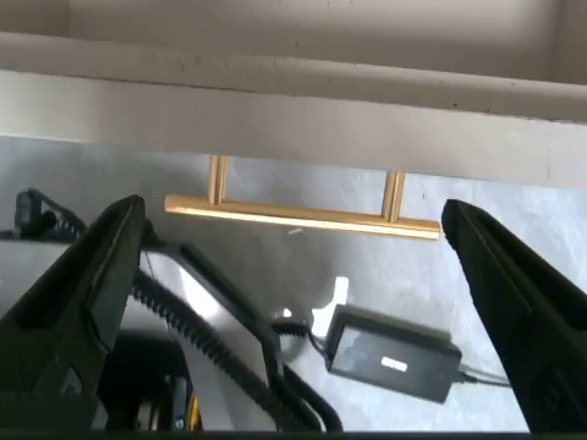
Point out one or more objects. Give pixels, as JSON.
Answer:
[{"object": "handle", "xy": [300, 216]}]

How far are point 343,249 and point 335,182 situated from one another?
0.123 m

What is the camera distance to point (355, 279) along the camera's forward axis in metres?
0.723

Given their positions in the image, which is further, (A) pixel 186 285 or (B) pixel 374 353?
(B) pixel 374 353

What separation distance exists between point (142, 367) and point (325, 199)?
1.256 ft

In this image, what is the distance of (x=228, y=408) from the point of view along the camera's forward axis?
1.524 ft

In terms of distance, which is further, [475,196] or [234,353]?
[475,196]

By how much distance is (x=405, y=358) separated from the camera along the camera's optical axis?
70.1 cm

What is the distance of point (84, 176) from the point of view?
0.655 m

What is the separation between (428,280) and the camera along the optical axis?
0.726 metres

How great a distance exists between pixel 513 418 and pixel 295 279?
0.490 meters

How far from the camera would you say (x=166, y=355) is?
0.456 m

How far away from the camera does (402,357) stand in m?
0.701

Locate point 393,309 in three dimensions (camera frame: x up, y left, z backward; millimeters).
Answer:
(-163, -179, -737)

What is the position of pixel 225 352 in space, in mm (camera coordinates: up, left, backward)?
(-150, 77, -447)

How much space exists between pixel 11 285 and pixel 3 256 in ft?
0.117

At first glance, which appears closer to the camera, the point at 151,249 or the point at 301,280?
the point at 151,249

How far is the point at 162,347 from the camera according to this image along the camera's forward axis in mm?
454
